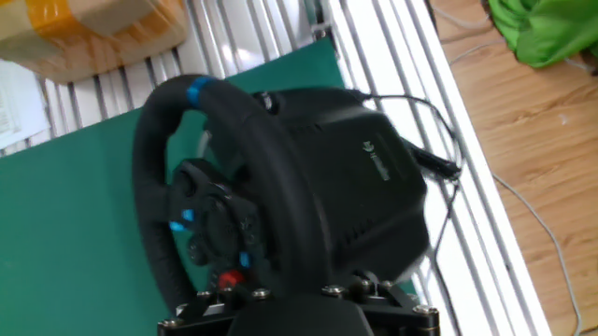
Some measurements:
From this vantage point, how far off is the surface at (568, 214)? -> 128.8 cm
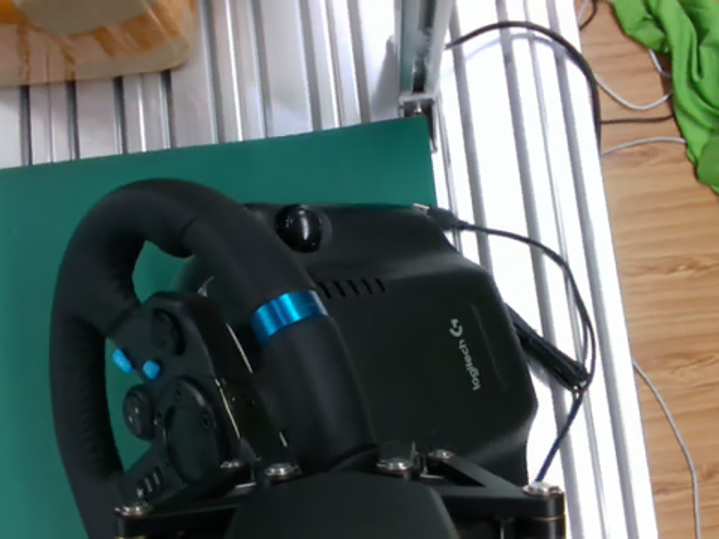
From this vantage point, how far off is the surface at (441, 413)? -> 39.4 cm
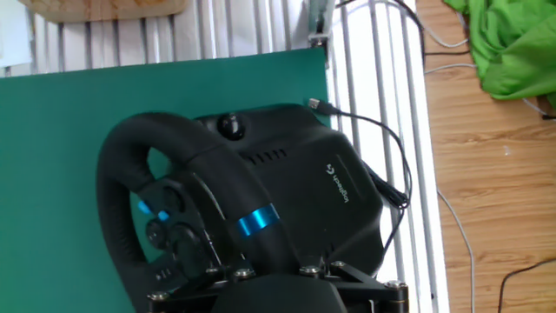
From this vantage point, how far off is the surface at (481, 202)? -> 134.7 cm
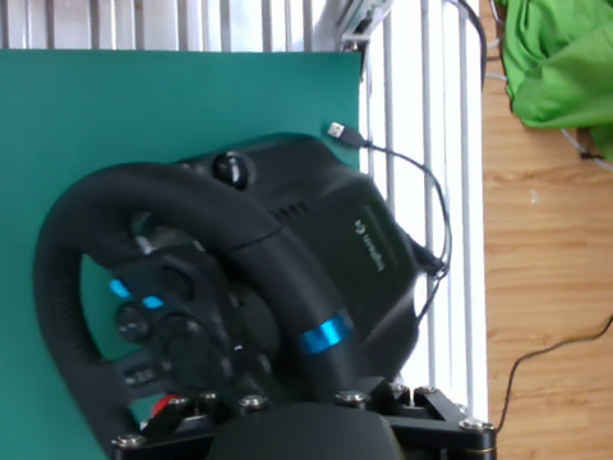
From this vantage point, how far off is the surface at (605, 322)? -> 156.3 cm
